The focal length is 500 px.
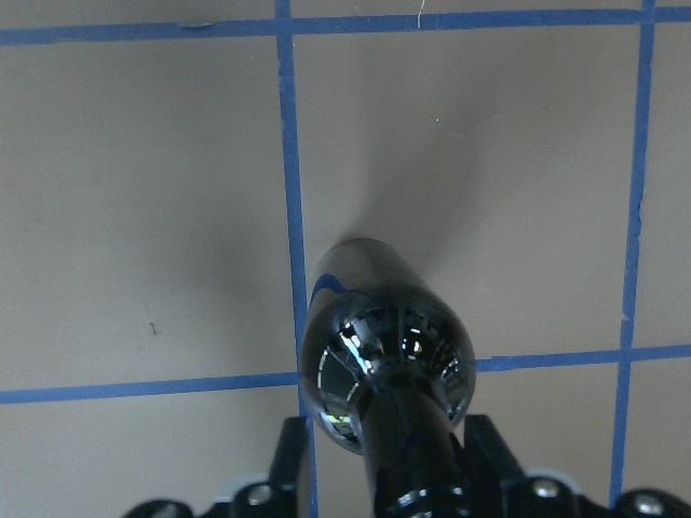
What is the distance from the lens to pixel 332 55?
0.323 meters

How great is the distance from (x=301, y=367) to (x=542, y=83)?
25.4 centimetres

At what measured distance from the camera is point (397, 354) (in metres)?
0.184

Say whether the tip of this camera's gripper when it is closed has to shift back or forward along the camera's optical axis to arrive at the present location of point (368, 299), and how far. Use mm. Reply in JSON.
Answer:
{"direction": "forward", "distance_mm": 45}

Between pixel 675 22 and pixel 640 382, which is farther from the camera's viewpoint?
pixel 640 382

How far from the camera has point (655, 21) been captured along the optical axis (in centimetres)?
33.1

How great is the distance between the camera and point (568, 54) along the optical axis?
0.331 m

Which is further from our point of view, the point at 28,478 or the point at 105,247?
the point at 28,478

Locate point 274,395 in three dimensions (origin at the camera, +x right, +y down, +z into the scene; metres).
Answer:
(-0.056, 0.102, 0.364)

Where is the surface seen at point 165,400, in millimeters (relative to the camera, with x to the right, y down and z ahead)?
(-135, 105, 361)

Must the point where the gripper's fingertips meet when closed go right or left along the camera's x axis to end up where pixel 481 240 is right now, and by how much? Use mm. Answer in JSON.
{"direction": "right", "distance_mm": 80}

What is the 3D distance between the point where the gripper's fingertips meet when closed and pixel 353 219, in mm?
203

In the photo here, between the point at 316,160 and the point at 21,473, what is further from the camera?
the point at 21,473

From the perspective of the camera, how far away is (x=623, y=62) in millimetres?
335

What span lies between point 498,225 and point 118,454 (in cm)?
32.3

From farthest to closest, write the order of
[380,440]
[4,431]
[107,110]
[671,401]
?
[671,401], [4,431], [107,110], [380,440]

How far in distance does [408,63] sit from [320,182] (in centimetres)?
9.7

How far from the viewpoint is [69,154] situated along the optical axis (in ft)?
1.066

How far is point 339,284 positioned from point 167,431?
0.701ft

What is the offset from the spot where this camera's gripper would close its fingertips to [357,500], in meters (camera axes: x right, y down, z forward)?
(-0.006, 0.129, 0.225)

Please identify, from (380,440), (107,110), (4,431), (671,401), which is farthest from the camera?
(671,401)

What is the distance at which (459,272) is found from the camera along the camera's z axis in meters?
0.355

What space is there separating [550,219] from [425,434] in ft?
0.826

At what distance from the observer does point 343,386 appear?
0.606 feet

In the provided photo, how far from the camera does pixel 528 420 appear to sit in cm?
38.0

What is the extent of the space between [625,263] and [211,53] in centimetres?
32.2

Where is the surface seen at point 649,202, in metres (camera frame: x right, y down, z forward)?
(0.212, -0.038, 0.354)
